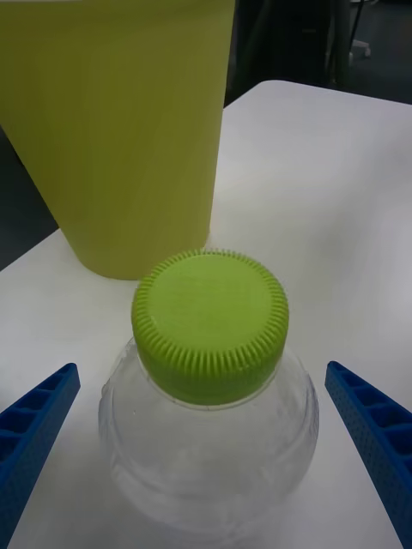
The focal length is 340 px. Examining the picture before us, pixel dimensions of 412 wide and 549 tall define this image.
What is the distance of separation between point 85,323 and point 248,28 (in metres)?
1.325

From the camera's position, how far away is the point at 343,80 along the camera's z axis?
109.0 centimetres

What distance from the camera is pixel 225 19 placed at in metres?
0.210

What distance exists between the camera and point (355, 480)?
22.0cm

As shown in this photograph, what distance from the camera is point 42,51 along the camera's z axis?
0.568 ft

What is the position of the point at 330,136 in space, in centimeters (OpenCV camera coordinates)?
(20.3, -22.7, 54.5)

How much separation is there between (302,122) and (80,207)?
0.463m

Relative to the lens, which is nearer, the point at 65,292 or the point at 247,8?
the point at 65,292

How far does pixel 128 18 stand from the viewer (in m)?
0.168

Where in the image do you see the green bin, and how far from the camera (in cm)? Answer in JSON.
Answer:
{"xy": [120, 129], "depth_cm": 21.5}

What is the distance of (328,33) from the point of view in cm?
114.8

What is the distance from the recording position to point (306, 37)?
116.4 centimetres

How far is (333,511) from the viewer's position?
8.23 inches

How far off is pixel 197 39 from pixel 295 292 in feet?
0.731

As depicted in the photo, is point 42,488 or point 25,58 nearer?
point 25,58

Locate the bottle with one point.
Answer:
[210, 429]

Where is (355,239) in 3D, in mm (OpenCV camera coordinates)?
(169, -41, 377)

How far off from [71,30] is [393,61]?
396.6 cm

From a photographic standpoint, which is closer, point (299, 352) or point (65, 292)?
point (299, 352)
